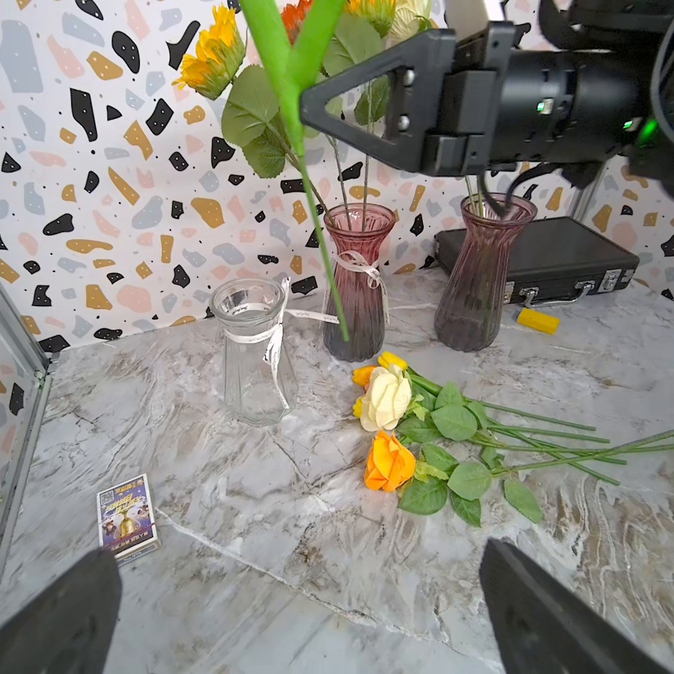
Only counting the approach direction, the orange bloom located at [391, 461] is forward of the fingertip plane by 28.4 centimeters.
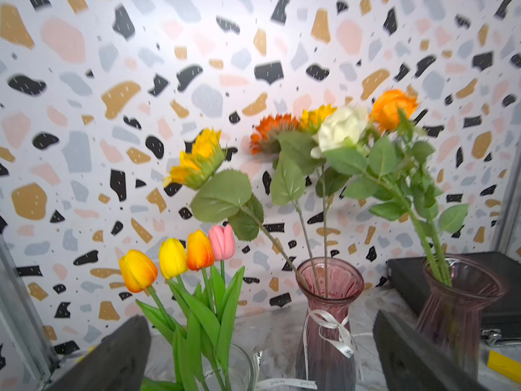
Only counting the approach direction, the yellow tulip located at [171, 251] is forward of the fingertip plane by 15.4 centimeters.
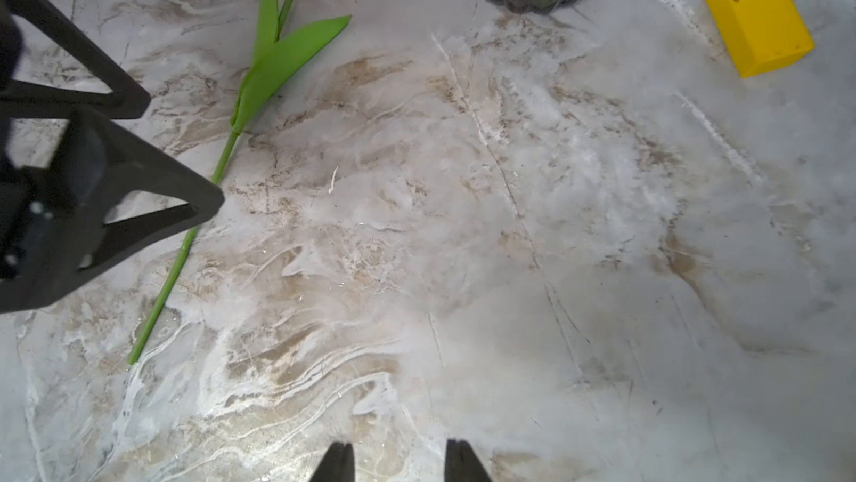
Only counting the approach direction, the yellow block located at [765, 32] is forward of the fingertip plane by 17.5 centimeters.
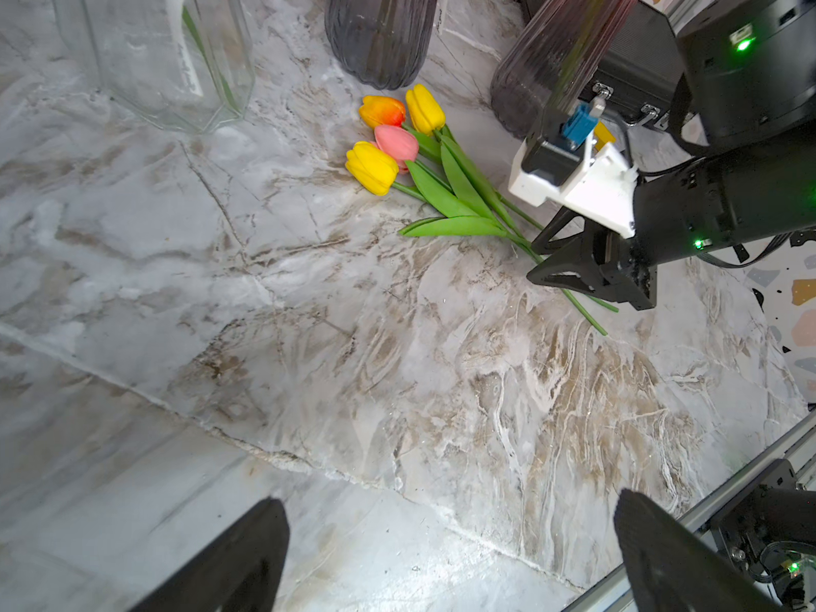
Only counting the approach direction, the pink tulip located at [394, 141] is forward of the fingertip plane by 27.6 centimeters.
